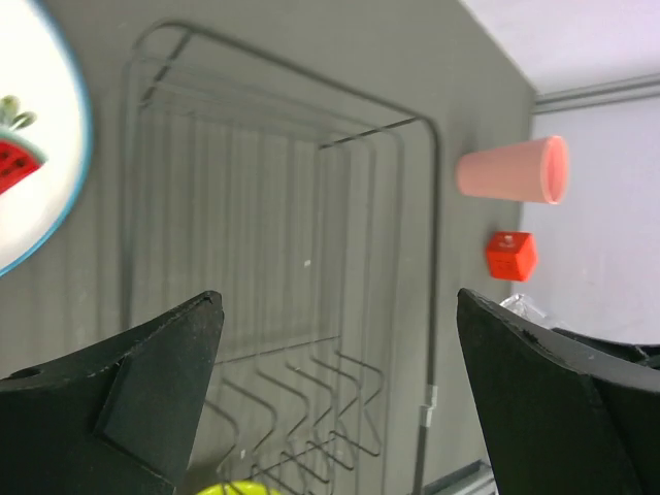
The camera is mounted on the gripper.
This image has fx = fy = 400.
Q1. If the pink cup swapped spots with whatever lies at the centre of the frame, would the centre item head left or right?
A1. right

Q2. To move the pink cup closer to the middle of the picture, which way would it have to go, left or right?
A2. left

